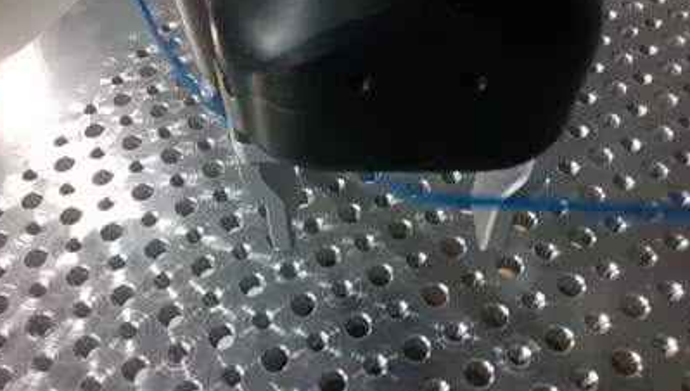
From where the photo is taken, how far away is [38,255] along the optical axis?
19.6 centimetres

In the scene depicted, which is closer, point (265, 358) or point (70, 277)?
point (265, 358)

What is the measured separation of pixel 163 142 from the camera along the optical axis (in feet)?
0.739

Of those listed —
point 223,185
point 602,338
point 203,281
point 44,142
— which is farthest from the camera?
point 44,142

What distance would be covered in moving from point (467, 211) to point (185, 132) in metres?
0.123

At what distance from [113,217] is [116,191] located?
12 mm

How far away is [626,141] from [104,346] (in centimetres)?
20.7

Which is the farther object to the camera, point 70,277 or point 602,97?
point 602,97

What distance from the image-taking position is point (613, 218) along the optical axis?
0.617 ft

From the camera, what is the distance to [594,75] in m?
0.231

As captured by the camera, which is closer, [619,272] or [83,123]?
[619,272]

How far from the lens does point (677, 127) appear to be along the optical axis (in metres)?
0.211

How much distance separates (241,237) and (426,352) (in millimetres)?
78

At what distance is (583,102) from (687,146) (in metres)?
0.042

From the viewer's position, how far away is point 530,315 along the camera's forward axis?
169 mm

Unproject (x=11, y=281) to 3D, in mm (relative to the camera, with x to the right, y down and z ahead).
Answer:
(-121, 31, 190)

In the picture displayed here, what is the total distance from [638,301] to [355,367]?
0.094 m

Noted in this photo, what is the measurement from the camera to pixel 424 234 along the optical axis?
0.623ft

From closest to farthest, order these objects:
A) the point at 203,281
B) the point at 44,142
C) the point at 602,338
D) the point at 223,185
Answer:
1. the point at 602,338
2. the point at 203,281
3. the point at 223,185
4. the point at 44,142

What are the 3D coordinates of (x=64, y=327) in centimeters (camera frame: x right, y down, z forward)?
(-9.5, 4.5, 17.8)

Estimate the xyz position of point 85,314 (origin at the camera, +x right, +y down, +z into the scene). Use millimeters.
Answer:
(-89, 41, 181)

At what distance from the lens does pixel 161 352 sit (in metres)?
0.171

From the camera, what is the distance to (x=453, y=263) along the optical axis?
182 mm
